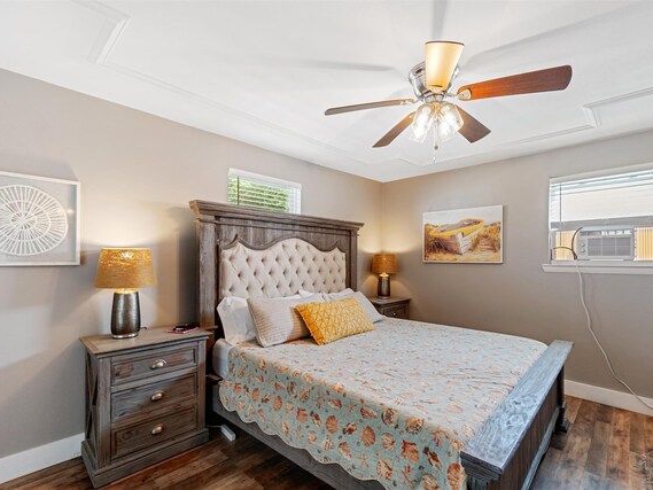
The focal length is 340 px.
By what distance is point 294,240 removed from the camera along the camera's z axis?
138 inches

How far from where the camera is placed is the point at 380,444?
1507 mm

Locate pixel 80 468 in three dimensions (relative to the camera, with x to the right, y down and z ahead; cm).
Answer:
(-157, 143, 220)

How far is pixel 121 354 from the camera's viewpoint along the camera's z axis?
212 cm

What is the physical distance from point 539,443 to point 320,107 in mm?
2708

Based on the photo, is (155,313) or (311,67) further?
(155,313)

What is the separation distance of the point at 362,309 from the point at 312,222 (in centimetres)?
111

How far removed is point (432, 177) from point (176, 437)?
3845 mm

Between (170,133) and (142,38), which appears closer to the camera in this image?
(142,38)

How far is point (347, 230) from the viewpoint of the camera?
4.10m

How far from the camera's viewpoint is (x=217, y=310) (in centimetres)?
279

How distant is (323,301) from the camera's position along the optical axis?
10.3 feet

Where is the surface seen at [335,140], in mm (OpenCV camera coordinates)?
(94, -1027, 3299)

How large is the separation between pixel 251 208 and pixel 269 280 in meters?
0.70

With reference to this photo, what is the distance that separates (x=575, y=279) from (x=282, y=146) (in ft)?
10.4

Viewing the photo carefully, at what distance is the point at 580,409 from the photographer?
2.96 m

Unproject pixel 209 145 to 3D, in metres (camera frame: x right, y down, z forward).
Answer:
(-1.06, -0.90, 3.07)

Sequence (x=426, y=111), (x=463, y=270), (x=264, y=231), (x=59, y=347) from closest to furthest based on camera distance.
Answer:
(x=426, y=111)
(x=59, y=347)
(x=264, y=231)
(x=463, y=270)

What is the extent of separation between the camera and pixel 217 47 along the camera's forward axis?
1.91m

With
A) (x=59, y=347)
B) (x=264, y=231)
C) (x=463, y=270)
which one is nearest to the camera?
(x=59, y=347)

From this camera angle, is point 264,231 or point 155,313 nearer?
point 155,313

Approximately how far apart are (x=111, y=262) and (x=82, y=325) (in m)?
0.55

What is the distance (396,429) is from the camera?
1.46 m
